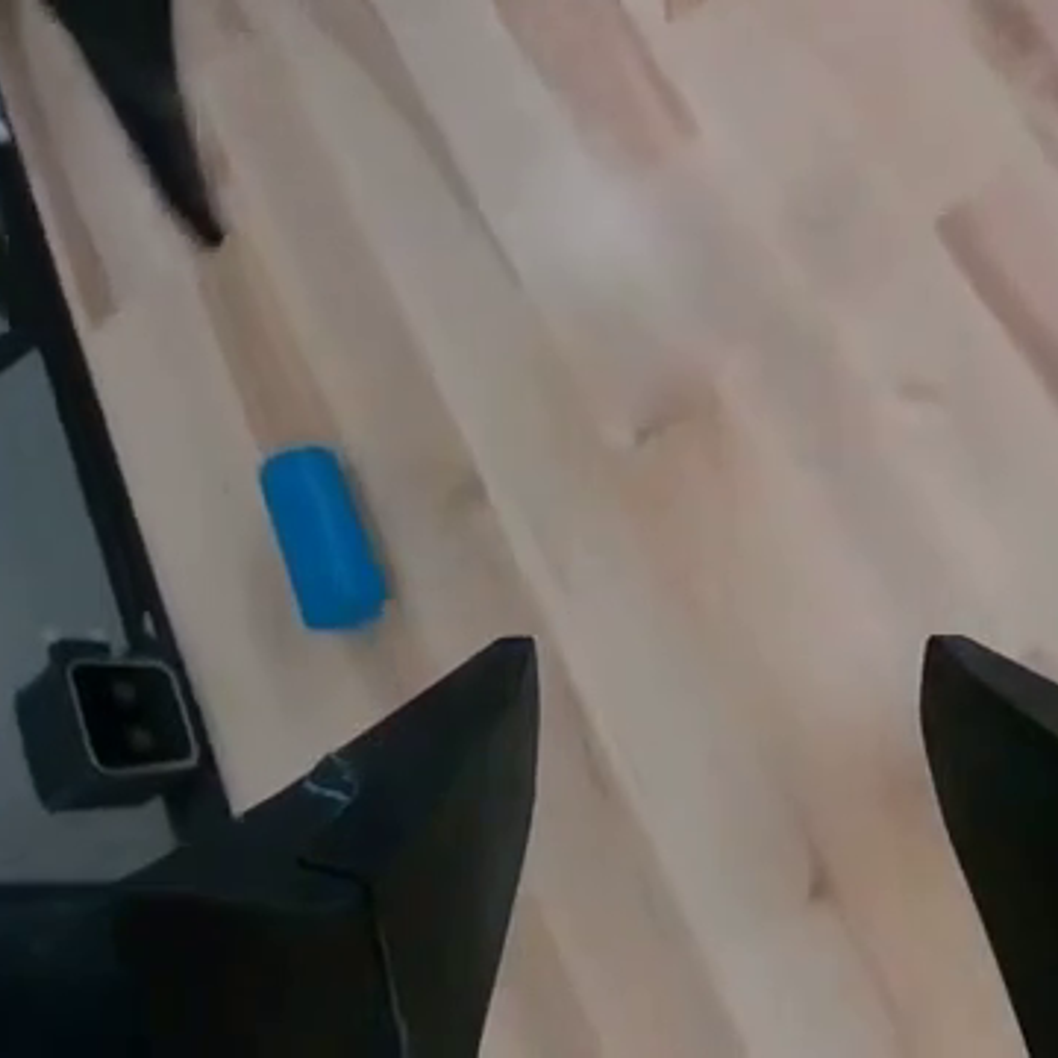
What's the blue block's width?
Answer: 29mm.
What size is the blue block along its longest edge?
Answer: 67mm.
